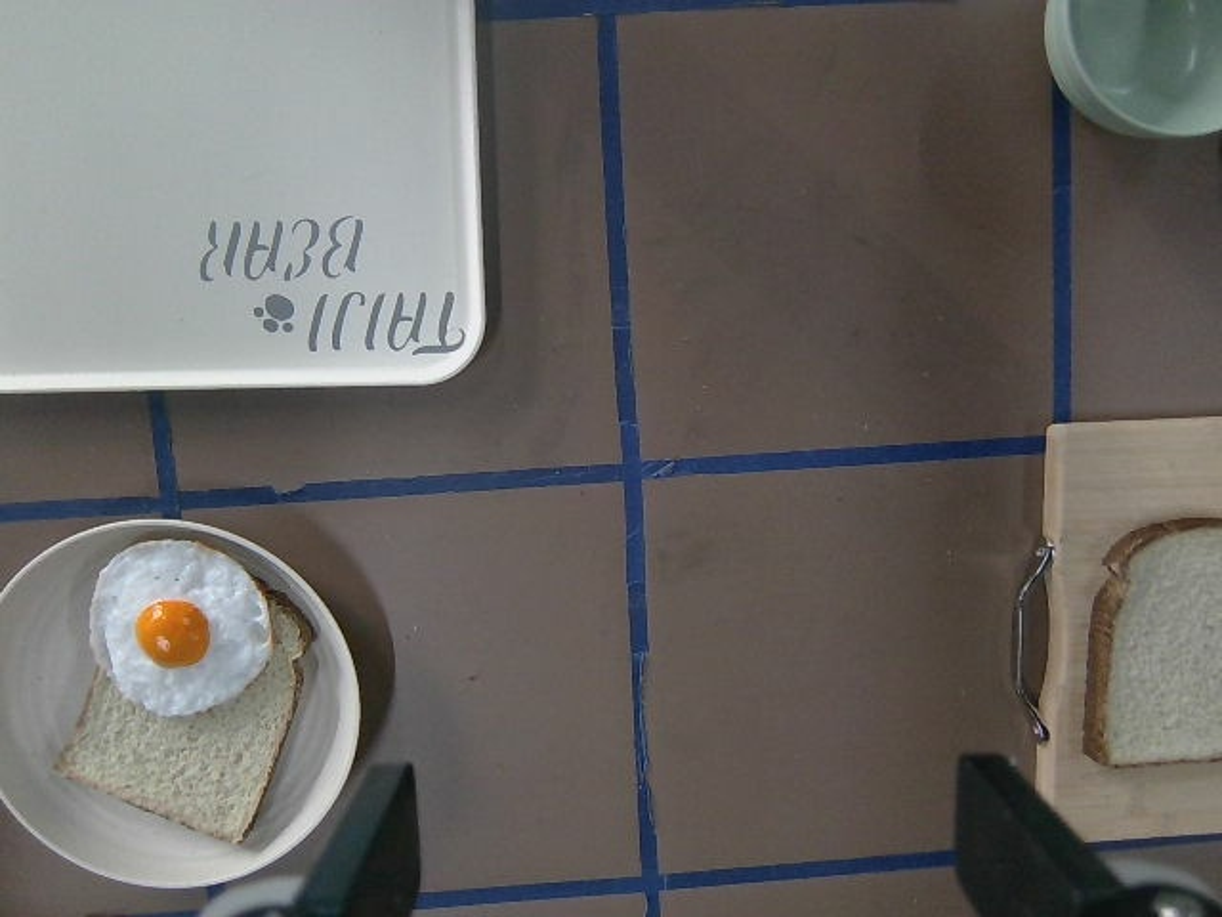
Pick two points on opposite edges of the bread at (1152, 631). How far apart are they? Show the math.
Real size ≈ 13.1 cm
Edge pixels: (1152, 526), (1152, 763)
Size in pixels = 763 − 526 = 237 px
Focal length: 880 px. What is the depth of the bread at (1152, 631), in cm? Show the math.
Depth = focal length × real size ÷ size in pixels = 880 × 13.1 ÷ 237 = 48.6 cm
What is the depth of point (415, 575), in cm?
47.6
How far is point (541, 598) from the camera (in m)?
0.481
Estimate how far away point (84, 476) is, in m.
0.462
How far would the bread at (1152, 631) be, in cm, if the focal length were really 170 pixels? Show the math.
Depth = focal length × real size ÷ size in pixels = 170 × 13.1 ÷ 237 = 9.4 cm
